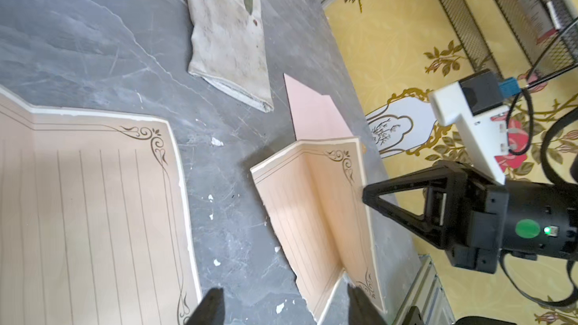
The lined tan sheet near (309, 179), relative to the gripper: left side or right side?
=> Right
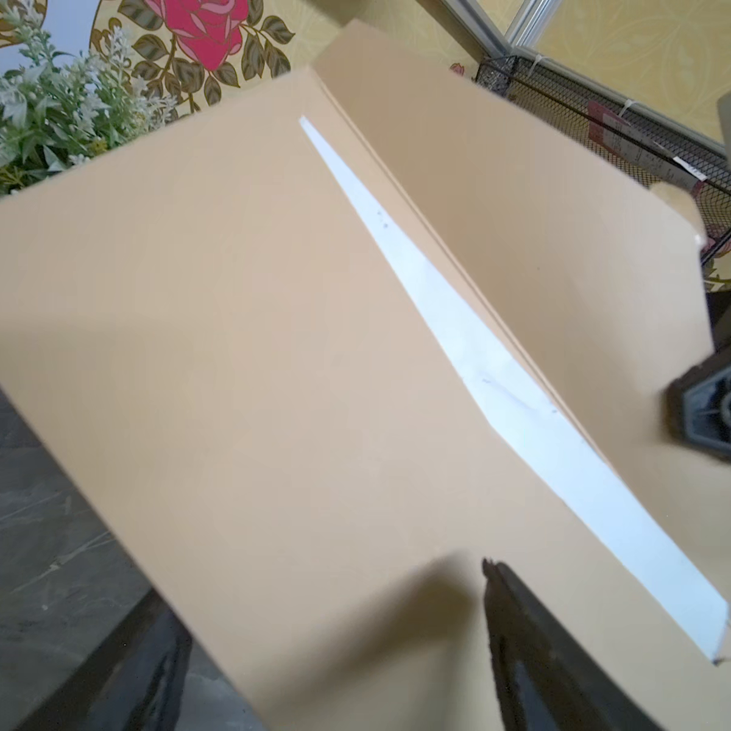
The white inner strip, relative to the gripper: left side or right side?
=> Right
